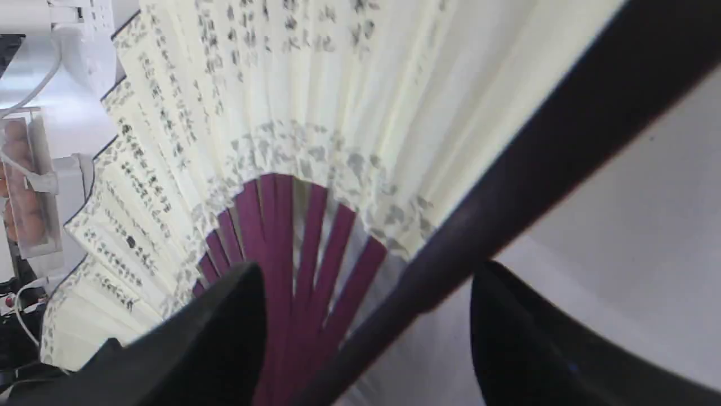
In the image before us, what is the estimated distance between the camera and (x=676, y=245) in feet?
0.412

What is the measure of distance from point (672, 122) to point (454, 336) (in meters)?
0.109

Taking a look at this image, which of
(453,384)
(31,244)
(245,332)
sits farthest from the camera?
(31,244)

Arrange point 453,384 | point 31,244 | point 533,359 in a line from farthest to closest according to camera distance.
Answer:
point 31,244 > point 453,384 > point 533,359

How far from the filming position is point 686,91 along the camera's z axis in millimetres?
117

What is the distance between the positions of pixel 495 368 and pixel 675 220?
61mm

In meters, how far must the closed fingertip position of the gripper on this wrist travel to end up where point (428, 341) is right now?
0.095

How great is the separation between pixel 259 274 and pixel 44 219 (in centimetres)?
141.2

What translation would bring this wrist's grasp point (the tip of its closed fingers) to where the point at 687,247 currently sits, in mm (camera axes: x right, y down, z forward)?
(77, -12, 3)

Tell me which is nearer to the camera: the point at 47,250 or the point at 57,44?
the point at 57,44

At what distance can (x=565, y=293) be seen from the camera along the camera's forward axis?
0.153 metres

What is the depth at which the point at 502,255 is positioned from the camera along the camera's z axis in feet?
0.554

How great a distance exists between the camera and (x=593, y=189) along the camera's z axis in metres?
0.139

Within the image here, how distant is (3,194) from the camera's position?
1.284 metres

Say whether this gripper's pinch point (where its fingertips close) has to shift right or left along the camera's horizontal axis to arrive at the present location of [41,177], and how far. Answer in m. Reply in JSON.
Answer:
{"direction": "left", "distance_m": 0.479}

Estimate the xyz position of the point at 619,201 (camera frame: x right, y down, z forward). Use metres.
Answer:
(0.066, 0.007, 0.134)

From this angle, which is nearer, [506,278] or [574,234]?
[506,278]

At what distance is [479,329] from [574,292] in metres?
0.054

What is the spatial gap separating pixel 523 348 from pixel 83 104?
704mm

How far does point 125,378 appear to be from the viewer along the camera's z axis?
68mm

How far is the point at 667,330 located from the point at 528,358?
69mm

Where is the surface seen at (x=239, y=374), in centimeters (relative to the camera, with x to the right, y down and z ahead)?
(-2.5, 3.8, 9.9)

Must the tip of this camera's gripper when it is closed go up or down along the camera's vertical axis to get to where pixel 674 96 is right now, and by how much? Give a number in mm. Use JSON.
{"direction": "up", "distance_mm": 48}

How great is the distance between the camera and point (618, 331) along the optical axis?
14.2 cm

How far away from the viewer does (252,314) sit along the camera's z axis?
0.349ft

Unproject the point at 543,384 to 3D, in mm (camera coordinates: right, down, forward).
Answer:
(26, 31, 77)

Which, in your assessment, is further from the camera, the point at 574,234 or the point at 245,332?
the point at 574,234
